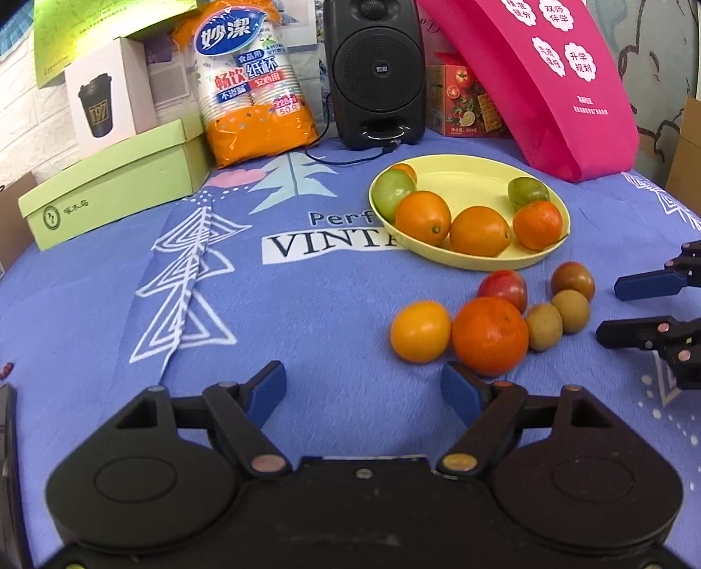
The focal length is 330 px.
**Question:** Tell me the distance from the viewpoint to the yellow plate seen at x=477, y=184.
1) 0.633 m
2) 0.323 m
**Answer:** 2

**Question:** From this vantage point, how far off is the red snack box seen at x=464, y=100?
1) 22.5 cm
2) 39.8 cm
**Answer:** 2

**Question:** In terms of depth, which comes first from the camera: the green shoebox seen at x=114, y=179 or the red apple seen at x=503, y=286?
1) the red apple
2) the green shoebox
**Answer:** 1

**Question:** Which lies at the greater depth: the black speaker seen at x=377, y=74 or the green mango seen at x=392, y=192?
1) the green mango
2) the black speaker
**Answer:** 2

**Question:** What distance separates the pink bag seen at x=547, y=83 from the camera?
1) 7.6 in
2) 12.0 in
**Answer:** 2

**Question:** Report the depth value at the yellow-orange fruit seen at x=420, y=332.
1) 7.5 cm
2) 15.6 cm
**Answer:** 2

